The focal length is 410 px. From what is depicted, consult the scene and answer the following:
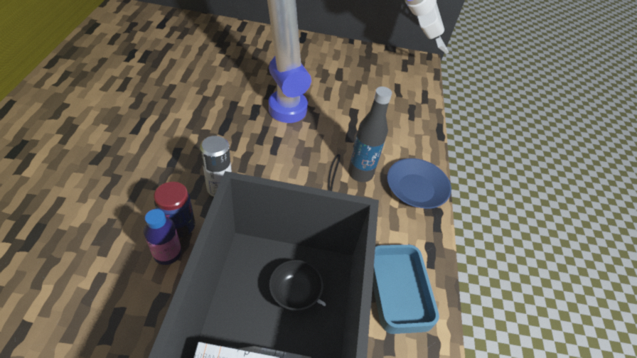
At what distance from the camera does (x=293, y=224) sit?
75.0cm

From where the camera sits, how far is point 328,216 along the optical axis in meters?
0.713

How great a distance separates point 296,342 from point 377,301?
0.161 meters

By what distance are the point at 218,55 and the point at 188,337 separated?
81.8cm

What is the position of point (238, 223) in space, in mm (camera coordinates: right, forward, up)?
(-151, 775, -84)

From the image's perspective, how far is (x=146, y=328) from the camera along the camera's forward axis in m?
0.674

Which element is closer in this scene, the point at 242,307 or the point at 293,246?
the point at 242,307

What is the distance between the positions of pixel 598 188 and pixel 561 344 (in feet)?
3.304

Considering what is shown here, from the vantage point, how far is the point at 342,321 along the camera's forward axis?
2.340 ft

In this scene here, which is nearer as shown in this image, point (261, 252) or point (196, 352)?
point (196, 352)

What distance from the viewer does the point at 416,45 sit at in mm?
1285

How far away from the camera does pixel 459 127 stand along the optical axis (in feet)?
8.011

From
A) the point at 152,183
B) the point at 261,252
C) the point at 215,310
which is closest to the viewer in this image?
the point at 215,310

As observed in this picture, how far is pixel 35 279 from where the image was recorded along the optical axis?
70.6cm

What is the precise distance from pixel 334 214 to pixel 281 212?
0.095 meters

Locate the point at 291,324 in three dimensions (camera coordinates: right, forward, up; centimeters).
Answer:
(-4.5, 70.0, -24.8)

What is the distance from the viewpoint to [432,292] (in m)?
0.736
